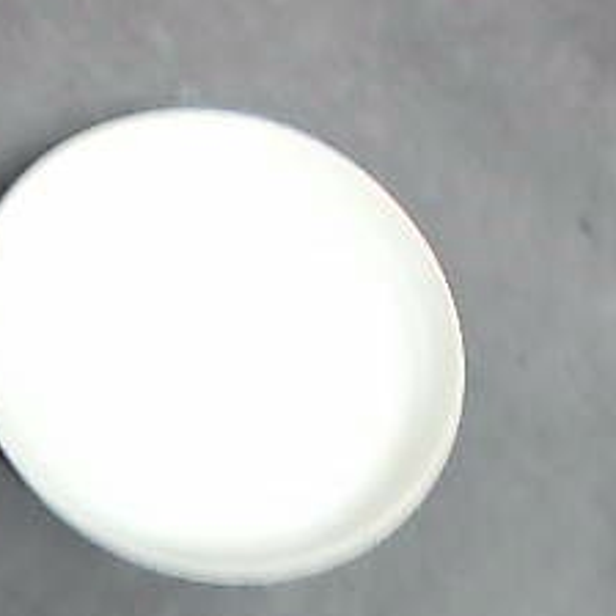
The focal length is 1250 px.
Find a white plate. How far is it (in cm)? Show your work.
Pixel: (215, 339)
Edge pixels: (214, 111), (214, 581)
Size in the image = 581 − 111 = 470 px
Actual size ≈ 19.9 cm
Depth = focal length × actual size / size in the image = 1250 × 19.9 / 470 = 52.9 cm
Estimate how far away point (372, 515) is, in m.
0.498
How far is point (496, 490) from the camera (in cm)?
53.9
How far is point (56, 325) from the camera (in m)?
0.498
